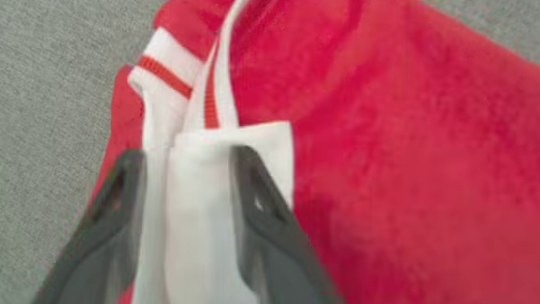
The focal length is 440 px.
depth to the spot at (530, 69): 0.15 m
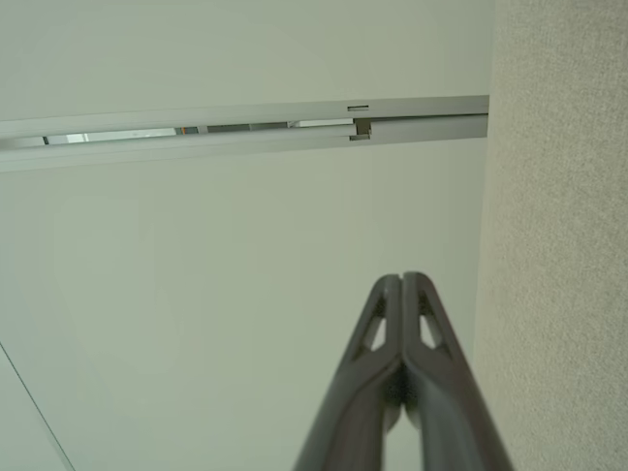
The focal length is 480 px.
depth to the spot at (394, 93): 0.78 m
